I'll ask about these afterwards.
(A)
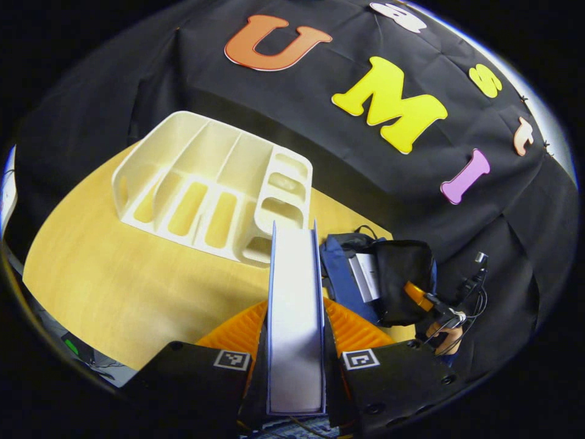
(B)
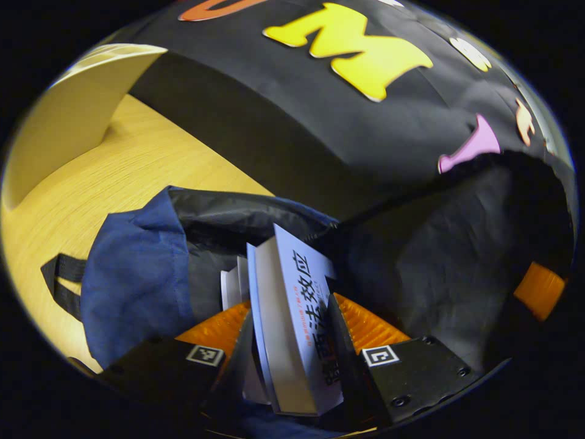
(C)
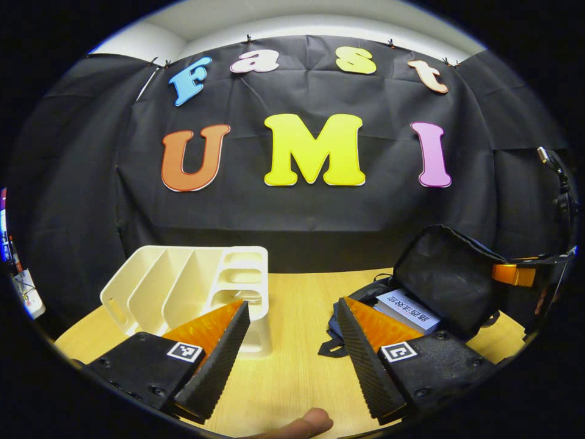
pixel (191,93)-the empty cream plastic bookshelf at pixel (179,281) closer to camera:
The empty cream plastic bookshelf at pixel (179,281)
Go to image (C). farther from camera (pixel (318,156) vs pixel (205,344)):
Pixel (318,156)
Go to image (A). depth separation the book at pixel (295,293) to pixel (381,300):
38.6 centimeters
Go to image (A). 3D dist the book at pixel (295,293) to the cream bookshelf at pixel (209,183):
44.8 centimeters
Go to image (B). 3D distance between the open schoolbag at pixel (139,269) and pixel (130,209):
10.7 centimeters
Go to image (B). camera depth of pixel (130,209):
16.8 centimeters
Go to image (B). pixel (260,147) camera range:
39.6 centimeters
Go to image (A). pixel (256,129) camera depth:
59.1 centimeters
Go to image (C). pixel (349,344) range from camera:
8.9 centimeters
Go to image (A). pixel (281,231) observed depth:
14.1 centimeters
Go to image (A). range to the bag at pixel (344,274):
50.0 centimeters
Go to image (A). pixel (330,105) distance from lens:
51.6 centimeters
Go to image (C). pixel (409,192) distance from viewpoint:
59.4 centimeters
